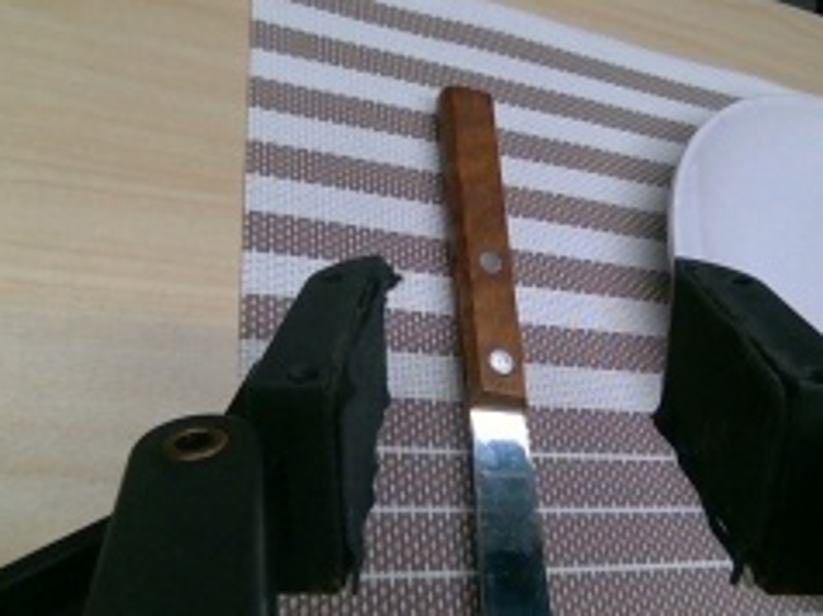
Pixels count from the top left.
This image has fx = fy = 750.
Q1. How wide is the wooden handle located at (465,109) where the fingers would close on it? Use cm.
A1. 1.4 centimetres

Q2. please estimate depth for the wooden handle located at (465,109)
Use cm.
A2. 20.9 centimetres

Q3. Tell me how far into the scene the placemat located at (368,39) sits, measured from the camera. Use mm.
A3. 225 millimetres

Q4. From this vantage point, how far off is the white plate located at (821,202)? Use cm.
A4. 25.9 centimetres

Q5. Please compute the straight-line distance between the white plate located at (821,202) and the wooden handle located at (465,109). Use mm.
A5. 135 millimetres

